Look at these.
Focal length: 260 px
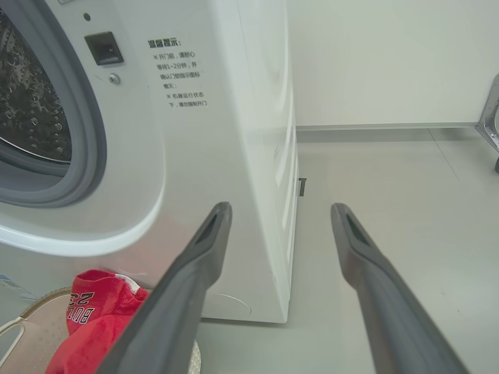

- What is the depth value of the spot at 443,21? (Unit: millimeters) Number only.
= 558
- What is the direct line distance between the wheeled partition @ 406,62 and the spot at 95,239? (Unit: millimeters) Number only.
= 777
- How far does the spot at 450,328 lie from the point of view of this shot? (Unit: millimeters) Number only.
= 378
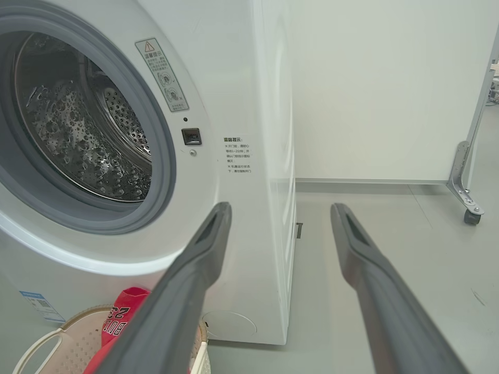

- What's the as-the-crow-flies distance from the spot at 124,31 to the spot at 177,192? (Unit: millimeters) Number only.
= 184
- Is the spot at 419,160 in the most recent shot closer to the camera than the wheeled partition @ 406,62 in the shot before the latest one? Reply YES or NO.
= NO
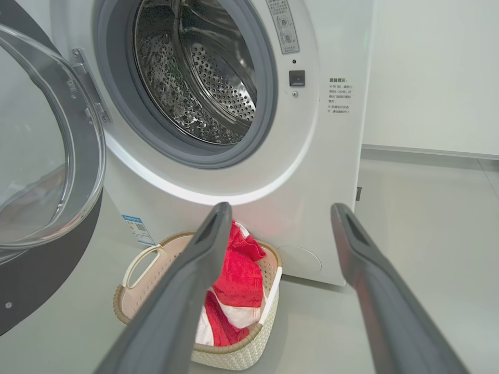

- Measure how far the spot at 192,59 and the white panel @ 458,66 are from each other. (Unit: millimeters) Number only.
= 752
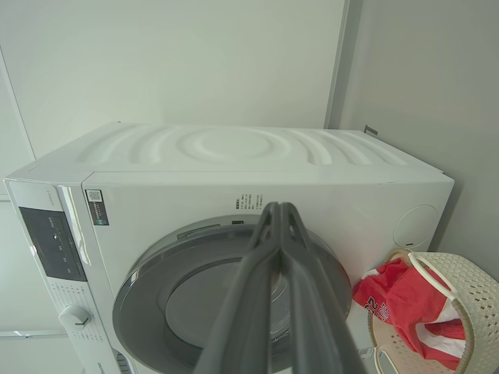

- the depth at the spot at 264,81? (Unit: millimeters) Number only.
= 897
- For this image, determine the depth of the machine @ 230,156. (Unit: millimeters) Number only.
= 517
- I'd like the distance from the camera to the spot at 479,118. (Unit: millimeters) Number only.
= 433
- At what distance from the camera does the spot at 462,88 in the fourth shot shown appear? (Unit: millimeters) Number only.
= 473
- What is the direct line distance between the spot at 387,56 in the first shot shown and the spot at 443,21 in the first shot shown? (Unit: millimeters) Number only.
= 140
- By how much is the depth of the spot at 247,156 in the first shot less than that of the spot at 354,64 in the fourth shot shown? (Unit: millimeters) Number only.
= 691
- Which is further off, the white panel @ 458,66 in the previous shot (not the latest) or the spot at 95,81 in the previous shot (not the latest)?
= white panel @ 458,66 in the previous shot (not the latest)
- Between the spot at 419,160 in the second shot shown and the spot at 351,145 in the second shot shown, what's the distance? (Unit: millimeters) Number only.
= 240
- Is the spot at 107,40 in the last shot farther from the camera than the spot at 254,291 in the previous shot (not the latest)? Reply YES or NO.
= YES
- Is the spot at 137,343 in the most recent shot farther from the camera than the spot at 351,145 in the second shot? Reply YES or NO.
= NO
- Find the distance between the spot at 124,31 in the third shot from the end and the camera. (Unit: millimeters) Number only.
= 249
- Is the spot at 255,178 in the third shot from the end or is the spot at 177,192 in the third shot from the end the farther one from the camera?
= spot at 177,192 in the third shot from the end
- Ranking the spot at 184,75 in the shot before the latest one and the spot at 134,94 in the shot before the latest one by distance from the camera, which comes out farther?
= spot at 184,75 in the shot before the latest one
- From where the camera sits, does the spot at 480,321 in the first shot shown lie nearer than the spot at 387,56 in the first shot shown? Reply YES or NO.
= YES
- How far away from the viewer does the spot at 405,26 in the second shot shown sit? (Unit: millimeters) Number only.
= 641
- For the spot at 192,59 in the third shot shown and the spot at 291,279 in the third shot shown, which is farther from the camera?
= spot at 192,59 in the third shot shown
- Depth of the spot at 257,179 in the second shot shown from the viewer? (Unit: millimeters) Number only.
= 293
